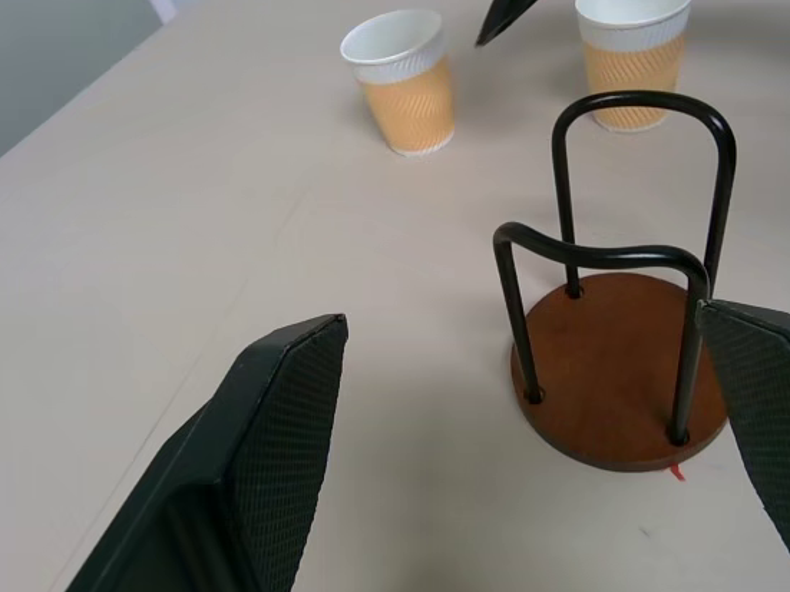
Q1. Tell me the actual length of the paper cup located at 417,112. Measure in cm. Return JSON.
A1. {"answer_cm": 9.9}

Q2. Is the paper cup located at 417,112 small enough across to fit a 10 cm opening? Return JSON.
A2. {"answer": true}

